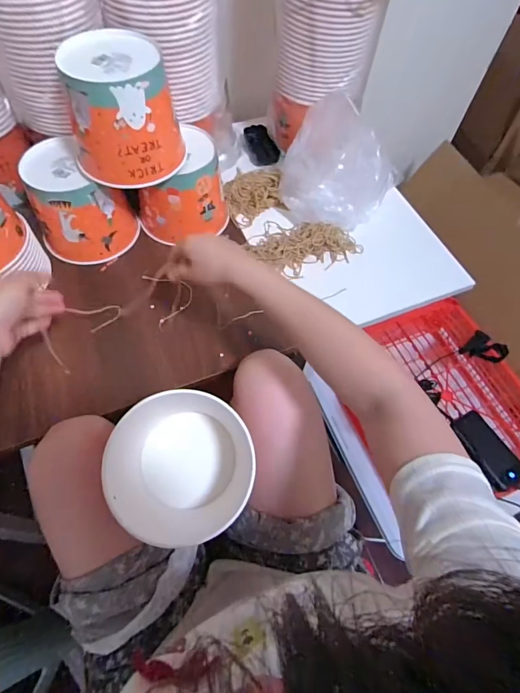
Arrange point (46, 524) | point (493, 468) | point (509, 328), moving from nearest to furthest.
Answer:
point (46, 524) < point (493, 468) < point (509, 328)

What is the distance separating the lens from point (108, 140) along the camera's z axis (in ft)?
1.713

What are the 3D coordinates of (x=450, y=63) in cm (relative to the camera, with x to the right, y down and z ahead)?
(55.5, -82.6, 114.9)

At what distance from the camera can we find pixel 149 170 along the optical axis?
565 mm

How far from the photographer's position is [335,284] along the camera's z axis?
0.695 m

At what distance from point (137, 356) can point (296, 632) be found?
41.3 cm

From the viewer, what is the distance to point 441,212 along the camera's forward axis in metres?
1.198

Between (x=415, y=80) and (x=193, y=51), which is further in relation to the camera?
(x=415, y=80)

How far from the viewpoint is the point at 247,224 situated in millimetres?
737

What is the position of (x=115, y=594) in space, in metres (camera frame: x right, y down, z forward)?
(-0.171, 0.294, 0.467)

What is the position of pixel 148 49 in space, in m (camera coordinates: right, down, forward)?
(-0.146, -0.387, 0.514)

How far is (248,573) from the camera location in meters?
0.538

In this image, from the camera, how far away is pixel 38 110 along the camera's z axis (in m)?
0.599

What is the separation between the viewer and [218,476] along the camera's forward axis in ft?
1.792

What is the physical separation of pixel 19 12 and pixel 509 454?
3.636 feet

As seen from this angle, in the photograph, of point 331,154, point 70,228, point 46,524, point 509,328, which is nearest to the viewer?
point 46,524

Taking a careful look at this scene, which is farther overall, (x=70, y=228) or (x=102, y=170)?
(x=70, y=228)

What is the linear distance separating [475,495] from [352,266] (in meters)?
0.495

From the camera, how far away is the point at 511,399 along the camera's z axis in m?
0.954

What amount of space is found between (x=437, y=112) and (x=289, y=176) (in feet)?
2.688

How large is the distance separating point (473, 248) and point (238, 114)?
0.770m

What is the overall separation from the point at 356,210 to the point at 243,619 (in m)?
0.644

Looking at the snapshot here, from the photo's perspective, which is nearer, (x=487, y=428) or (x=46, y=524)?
(x=46, y=524)
